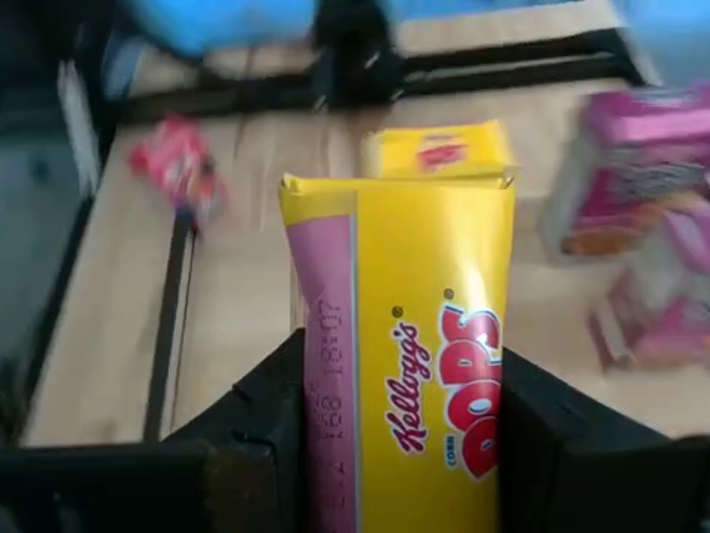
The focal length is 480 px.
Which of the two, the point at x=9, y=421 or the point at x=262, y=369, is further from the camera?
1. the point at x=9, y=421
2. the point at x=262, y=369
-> 1
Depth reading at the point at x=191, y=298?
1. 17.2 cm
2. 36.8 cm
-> 2
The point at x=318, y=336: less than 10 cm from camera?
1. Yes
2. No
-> 1
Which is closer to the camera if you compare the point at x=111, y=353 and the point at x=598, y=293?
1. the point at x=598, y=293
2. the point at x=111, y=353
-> 1
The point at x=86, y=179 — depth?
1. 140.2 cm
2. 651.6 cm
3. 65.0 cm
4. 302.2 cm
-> 3
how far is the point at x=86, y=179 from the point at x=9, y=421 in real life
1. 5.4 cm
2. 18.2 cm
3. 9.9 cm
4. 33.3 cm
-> 4
